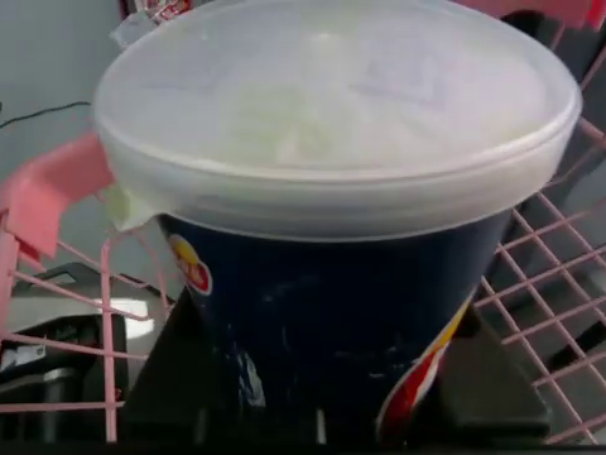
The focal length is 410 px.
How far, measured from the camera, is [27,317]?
69.0 cm

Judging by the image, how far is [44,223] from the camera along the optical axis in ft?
0.661

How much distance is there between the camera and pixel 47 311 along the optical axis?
0.677 meters

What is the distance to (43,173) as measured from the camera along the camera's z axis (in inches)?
7.88

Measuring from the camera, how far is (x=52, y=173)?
0.202 meters
